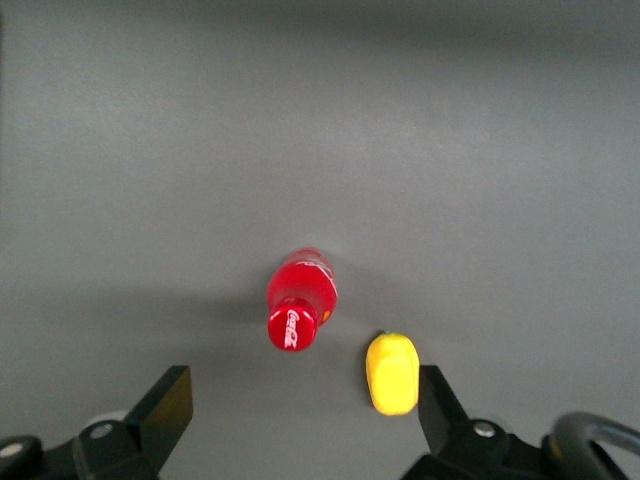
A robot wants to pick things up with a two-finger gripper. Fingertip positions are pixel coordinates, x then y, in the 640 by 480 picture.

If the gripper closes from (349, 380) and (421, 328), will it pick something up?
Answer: Yes

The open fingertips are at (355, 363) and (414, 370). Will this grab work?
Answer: Yes

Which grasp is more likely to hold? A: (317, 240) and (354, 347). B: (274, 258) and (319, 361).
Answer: B

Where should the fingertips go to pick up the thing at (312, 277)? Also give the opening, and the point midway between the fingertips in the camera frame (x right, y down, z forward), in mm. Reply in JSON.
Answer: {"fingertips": [[256, 298], [337, 313]], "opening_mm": 50, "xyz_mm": [-17, 40, 234]}

